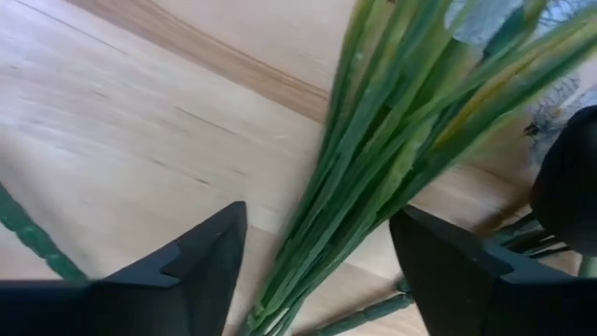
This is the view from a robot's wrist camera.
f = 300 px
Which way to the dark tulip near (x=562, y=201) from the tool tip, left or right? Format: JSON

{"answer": "right"}

